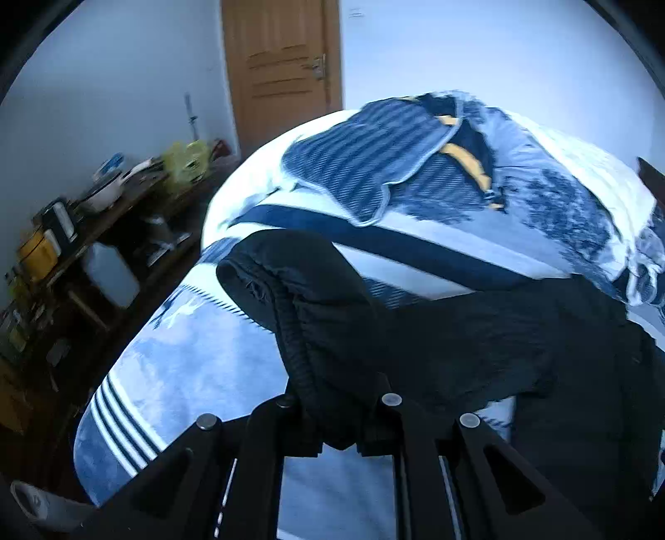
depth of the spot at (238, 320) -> 381 mm
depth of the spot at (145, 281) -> 1008 mm
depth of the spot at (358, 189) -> 545 mm
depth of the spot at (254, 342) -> 349 mm
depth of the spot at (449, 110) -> 574 mm
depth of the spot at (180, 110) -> 1249 mm
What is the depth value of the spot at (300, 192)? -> 696 mm
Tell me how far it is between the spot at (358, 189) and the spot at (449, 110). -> 427 mm
